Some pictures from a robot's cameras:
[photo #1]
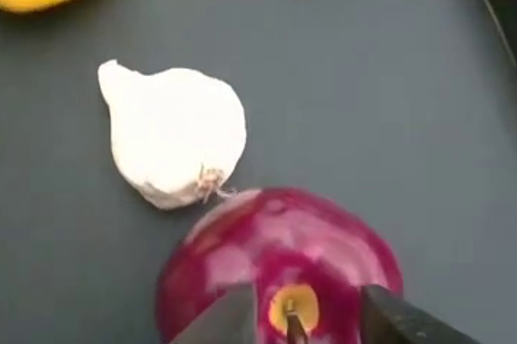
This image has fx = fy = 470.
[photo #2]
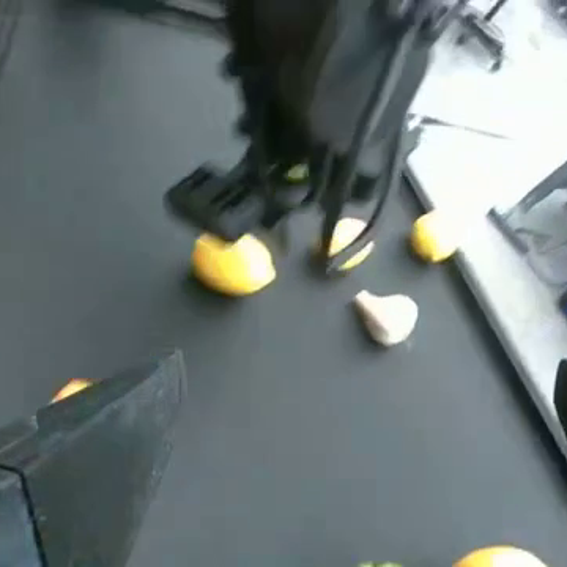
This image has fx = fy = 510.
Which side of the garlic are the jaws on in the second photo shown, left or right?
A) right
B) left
B)
